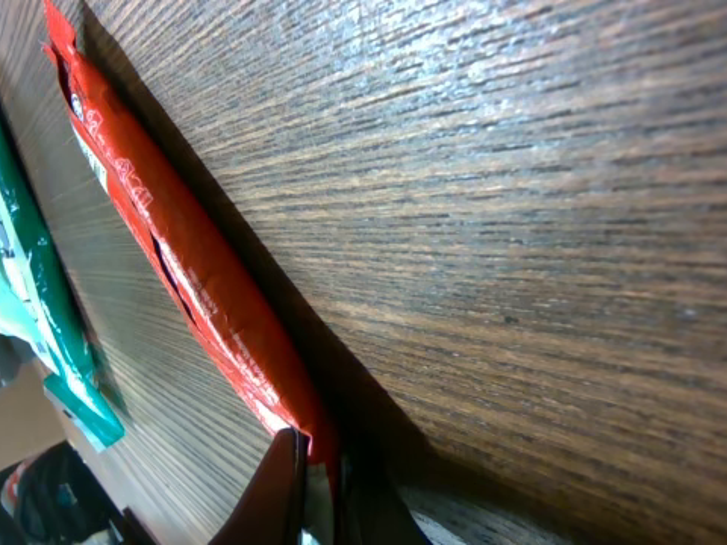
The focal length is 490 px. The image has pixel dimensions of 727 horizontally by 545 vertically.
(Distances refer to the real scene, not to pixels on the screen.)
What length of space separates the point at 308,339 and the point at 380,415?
0.78 inches

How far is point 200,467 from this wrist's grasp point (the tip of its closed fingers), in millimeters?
124

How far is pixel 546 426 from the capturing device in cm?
6.2

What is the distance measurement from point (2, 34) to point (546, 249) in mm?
212

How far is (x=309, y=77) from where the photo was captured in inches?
2.65

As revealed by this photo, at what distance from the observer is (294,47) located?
67 mm

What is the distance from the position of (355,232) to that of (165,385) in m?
0.144

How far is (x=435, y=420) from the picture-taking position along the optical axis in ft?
0.250

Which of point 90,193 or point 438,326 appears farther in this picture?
point 90,193

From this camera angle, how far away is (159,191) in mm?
97

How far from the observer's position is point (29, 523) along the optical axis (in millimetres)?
1239

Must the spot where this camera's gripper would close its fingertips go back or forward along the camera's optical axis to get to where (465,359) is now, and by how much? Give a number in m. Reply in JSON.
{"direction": "back", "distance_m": 0.028}

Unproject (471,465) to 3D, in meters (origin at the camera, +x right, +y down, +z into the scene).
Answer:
(0.016, 0.029, 0.074)

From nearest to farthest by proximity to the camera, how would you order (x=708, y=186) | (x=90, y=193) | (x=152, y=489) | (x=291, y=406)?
(x=708, y=186) < (x=291, y=406) < (x=90, y=193) < (x=152, y=489)

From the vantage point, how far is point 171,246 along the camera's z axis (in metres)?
0.094

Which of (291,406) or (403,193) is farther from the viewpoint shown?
(291,406)

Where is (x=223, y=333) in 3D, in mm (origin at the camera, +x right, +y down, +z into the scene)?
(-27, 12, 91)

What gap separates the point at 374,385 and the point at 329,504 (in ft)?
0.069

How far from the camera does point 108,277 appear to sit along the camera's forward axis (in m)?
0.188

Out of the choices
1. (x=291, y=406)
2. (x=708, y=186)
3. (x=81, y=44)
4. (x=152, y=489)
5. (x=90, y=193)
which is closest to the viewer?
(x=708, y=186)

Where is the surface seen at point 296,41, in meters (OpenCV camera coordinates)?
(-0.009, -0.032, 0.066)

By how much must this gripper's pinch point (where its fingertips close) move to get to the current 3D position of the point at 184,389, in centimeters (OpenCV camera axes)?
(-5.5, 0.7, 7.4)

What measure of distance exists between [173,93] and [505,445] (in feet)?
0.285

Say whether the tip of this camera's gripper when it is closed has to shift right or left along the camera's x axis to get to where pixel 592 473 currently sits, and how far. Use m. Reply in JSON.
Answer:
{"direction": "right", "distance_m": 0.035}

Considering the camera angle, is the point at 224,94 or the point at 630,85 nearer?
the point at 630,85

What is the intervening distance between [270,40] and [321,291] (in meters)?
0.040

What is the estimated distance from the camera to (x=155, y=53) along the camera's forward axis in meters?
0.095
